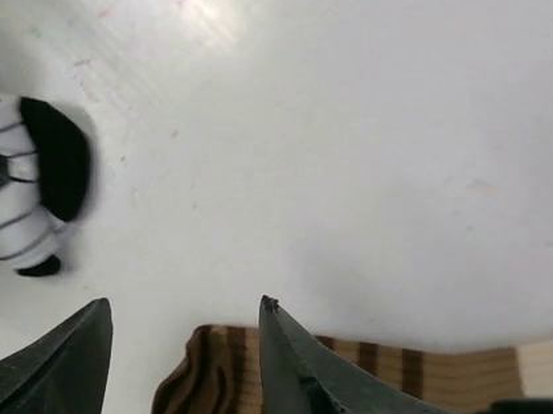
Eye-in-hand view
The remaining forward travel before the fingers are even with the brown sock is 3 cm.
Relative to the jaws, the side-to-side position of the brown sock is 1 cm right.
